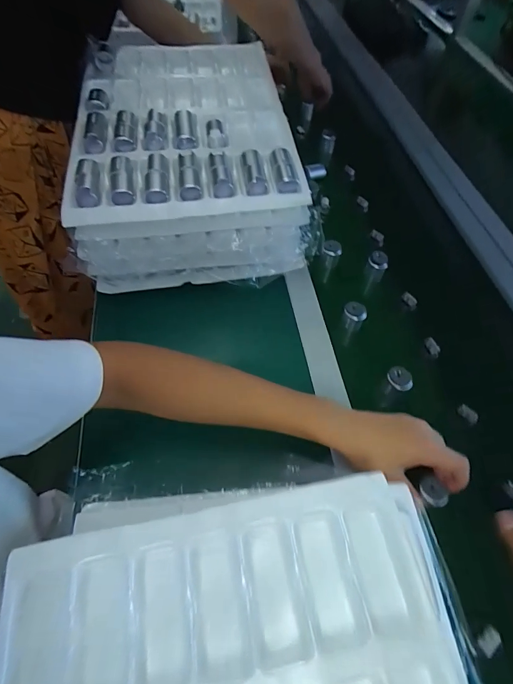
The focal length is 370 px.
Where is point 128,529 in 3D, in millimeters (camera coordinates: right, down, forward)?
(-108, 158, 314)

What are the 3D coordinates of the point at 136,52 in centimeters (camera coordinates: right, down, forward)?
(-22.4, -54.1, 69.8)

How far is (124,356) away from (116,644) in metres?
0.236

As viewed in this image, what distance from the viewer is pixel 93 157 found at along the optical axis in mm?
529

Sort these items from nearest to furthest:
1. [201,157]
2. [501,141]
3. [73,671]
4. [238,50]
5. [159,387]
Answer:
1. [73,671]
2. [159,387]
3. [201,157]
4. [238,50]
5. [501,141]

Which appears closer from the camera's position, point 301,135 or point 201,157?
point 201,157

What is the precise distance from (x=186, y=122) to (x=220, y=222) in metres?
0.199

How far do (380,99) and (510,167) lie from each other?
602 millimetres

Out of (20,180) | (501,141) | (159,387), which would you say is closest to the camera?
(159,387)

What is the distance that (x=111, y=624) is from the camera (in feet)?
0.922

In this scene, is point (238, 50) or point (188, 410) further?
point (238, 50)

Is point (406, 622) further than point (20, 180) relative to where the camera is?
No

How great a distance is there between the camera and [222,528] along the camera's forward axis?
1.042 feet

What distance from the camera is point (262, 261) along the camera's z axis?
1.859 feet

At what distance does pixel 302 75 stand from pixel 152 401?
33.69 inches

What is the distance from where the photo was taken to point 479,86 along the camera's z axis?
46.13 inches

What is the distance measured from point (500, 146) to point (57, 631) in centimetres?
162.3

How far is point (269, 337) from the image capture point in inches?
24.57

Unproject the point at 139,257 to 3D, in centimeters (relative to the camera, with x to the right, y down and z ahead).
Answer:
(-16.6, -11.9, 53.0)

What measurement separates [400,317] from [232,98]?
537mm

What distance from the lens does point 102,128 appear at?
561mm

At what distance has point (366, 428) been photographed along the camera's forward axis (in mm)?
389

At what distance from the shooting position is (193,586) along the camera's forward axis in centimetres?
28.5
